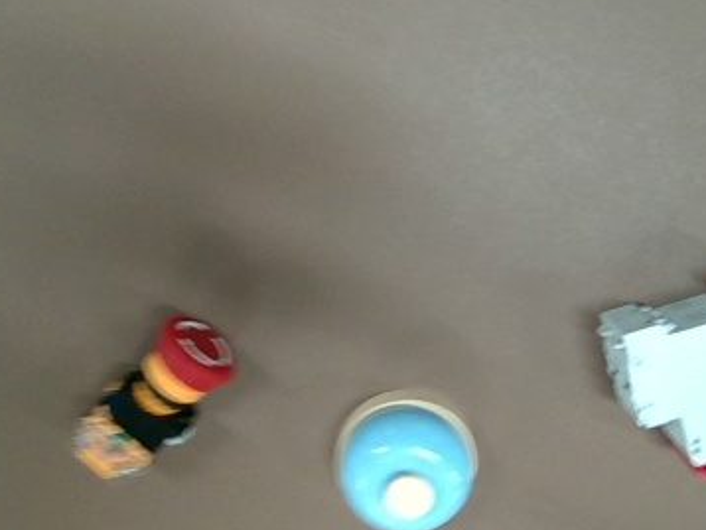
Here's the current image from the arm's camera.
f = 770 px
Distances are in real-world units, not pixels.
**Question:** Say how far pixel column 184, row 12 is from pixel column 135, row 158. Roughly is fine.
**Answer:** Approx. 0.07 metres.

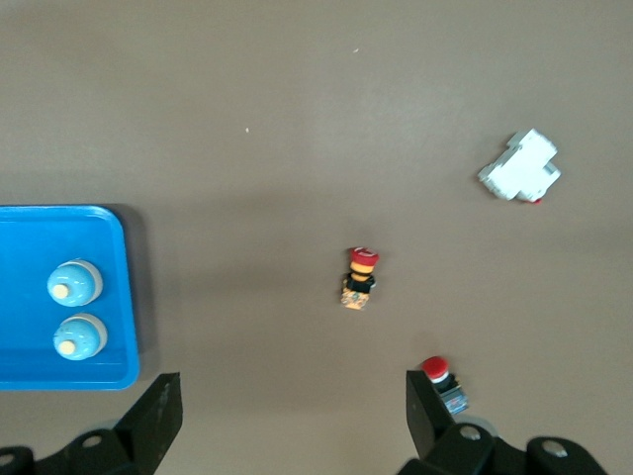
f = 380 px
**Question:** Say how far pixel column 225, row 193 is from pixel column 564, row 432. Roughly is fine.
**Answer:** Approx. 0.61 metres.

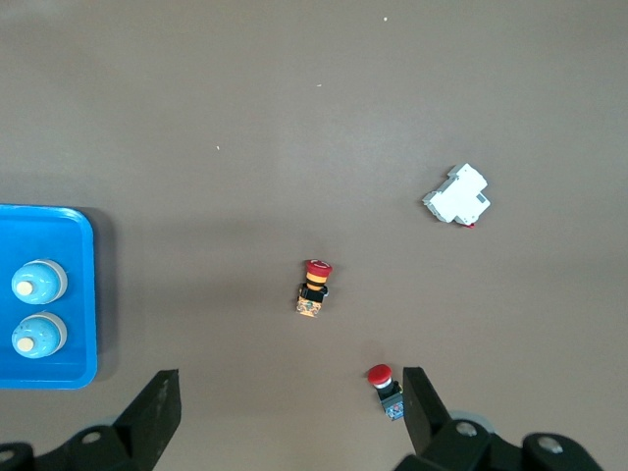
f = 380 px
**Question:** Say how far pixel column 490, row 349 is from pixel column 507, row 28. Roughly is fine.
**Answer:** Approx. 0.47 metres.

